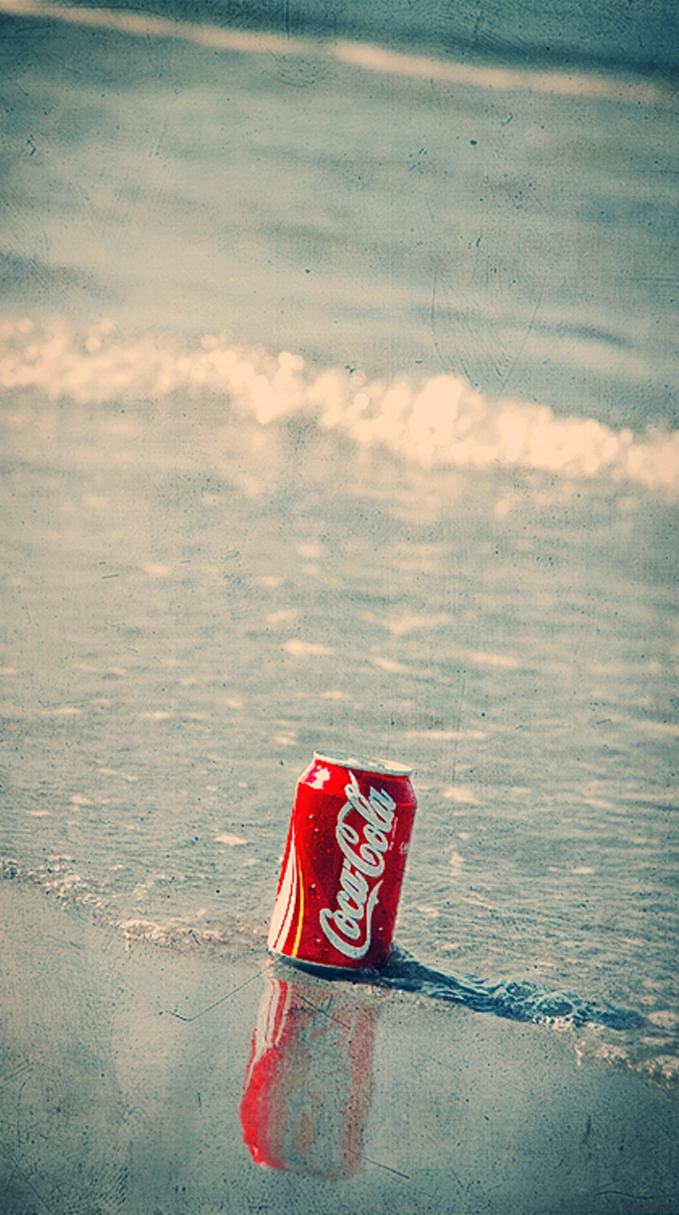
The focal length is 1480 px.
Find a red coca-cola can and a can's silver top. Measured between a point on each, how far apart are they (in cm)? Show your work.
Red coca-cola can: at (344, 864), depth ≈ 80.4 cm
Can's silver top: at (362, 763), depth ≈ 81.3 cm
Difference in the image plane ≈ 5.5 cm
Depth difference = 81.3 - 80.4 = 0.9 cm
Distance = sqrt(difference in the image plane^2 + depth difference^2) = sqrt(5.5^2 + 0.9^2) = 5.6 cm
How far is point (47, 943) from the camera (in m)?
0.851
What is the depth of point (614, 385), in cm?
98.1
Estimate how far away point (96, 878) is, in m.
0.892
